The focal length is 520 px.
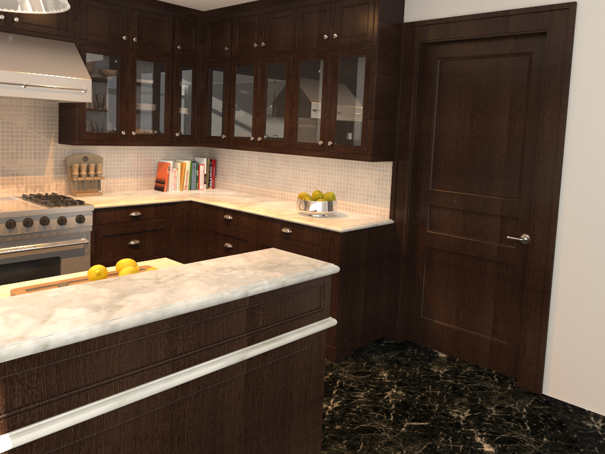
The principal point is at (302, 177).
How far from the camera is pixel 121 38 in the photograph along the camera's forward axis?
429cm

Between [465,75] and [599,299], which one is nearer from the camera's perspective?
[599,299]

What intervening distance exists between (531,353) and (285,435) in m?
2.14

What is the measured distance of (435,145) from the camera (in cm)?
372

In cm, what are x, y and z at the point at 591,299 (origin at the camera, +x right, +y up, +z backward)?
(165, -70, -298)

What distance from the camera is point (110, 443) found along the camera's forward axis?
1.22 m

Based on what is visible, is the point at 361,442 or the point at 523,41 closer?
the point at 361,442

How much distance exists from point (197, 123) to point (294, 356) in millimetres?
3545

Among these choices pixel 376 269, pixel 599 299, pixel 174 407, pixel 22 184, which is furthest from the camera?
pixel 22 184

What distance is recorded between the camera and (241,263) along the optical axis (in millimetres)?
1708

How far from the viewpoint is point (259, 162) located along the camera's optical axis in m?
4.86

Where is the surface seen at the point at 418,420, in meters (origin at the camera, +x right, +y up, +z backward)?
(0.63, -1.32, -2.83)

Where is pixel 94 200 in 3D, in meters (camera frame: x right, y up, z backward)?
(-1.66, -0.18, -4.16)

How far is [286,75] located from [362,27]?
79 centimetres

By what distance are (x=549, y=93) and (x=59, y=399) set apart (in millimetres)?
2958

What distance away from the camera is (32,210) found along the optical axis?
3.55 metres

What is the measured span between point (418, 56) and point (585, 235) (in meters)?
1.59

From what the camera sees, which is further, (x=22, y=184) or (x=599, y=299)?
(x=22, y=184)

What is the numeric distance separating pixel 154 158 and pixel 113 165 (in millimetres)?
419

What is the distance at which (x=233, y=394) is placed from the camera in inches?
58.8

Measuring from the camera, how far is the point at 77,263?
12.7ft

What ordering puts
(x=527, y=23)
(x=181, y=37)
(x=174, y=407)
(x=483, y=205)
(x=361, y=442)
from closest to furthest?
(x=174, y=407) → (x=361, y=442) → (x=527, y=23) → (x=483, y=205) → (x=181, y=37)

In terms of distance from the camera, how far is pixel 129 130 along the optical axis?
4419 mm
